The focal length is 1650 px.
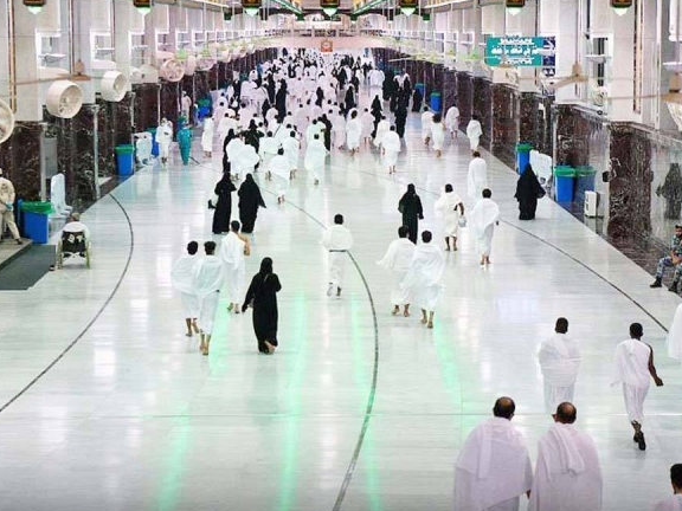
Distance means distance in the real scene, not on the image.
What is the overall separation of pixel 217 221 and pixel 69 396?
12.5 m

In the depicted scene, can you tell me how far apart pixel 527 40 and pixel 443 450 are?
75.1 ft

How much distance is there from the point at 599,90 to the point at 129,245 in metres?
9.71

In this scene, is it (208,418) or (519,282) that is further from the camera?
(519,282)

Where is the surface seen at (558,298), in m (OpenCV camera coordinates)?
(3.10, 0.62, 23.54)

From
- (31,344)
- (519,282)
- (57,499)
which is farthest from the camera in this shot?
(519,282)

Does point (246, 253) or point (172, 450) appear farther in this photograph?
point (246, 253)

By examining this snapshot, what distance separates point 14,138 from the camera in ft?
96.6

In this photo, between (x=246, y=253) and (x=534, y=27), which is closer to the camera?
(x=246, y=253)

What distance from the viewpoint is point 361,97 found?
3041 inches

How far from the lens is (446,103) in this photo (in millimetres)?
64615

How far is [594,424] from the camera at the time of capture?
16.4 metres

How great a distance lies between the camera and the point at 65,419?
54.7ft

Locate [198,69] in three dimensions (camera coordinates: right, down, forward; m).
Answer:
(-5.54, -7.25, 64.09)

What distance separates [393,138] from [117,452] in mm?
26160

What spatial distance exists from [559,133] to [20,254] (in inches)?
542

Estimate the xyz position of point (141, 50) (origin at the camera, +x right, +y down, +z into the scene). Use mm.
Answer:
(-6164, -6347, 50965)

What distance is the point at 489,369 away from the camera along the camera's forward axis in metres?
19.0

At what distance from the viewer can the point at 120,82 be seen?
3746 cm

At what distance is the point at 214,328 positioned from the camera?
21.6 m

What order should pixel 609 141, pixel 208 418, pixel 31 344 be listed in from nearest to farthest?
pixel 208 418, pixel 31 344, pixel 609 141

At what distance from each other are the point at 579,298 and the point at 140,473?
34.1 ft

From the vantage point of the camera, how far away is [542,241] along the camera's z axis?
2935cm
